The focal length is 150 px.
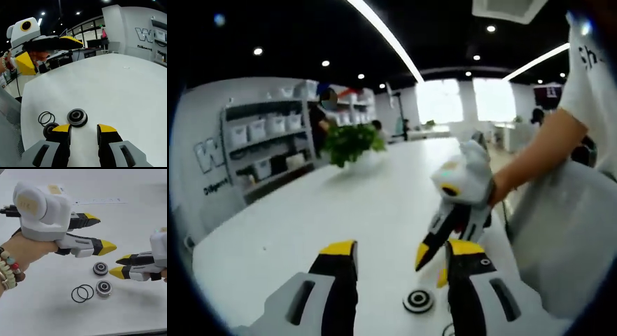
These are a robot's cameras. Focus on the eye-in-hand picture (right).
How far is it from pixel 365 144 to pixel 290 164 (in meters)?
1.907

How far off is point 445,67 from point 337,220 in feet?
15.744

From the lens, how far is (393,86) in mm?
4888

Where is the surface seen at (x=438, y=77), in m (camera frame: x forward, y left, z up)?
(4.301, -1.416, 3.302)

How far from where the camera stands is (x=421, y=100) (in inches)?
187.38

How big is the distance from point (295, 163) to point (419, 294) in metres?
2.507

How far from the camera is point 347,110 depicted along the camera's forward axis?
3353 mm

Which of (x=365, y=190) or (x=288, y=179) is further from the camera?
(x=288, y=179)

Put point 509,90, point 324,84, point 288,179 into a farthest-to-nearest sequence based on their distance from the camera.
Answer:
point 509,90 > point 324,84 > point 288,179

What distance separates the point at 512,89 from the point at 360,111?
5.283m

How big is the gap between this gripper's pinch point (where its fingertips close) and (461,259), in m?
0.055

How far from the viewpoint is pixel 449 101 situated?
4.491 m

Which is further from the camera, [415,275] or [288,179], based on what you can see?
[288,179]

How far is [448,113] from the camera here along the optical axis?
4619 mm

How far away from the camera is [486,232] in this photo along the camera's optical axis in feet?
0.867

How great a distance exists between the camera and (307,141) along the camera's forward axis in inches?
99.09

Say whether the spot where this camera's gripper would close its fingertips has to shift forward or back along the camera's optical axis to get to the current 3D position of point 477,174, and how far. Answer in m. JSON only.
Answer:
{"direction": "forward", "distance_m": 0.046}

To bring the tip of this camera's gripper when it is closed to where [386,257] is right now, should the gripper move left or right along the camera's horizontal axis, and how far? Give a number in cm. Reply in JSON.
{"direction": "left", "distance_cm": 2.6}

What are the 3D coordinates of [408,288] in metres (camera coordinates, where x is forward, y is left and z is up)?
(0.184, -0.017, -0.185)

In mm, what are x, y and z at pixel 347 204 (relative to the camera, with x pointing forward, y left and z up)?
(500, 178, -113)

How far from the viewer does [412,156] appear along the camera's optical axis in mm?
1034

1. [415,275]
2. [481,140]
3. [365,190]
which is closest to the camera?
[415,275]

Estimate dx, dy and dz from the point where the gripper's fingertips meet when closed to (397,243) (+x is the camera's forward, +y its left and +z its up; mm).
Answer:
(178, 5, -93)

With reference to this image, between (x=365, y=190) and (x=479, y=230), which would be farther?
(x=365, y=190)

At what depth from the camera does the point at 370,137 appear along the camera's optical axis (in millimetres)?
738

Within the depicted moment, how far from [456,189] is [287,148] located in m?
2.858
